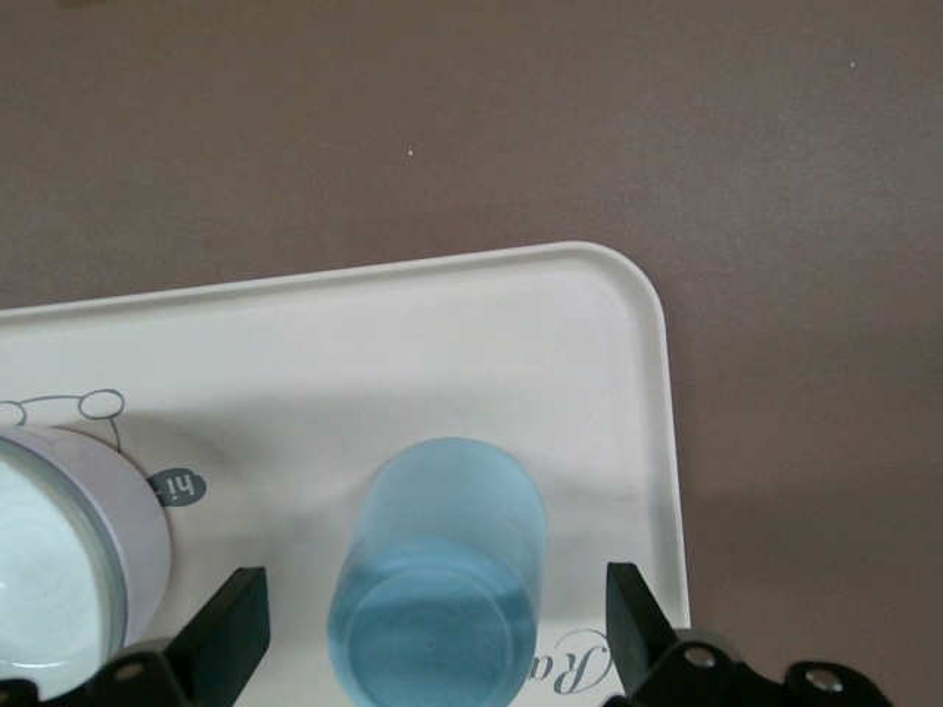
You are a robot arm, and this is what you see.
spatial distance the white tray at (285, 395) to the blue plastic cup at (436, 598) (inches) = 5
